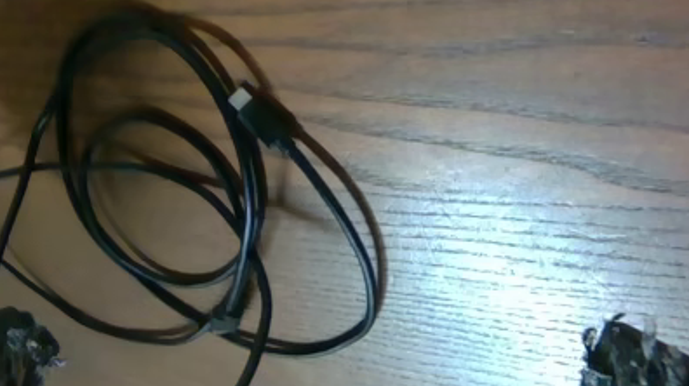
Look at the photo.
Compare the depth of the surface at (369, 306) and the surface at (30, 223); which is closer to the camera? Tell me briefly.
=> That would be the surface at (369, 306).
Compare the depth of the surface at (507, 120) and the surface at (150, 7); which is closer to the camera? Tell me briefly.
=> That would be the surface at (507, 120).
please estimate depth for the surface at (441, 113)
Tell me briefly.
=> The surface at (441, 113) sits about 202 mm away.
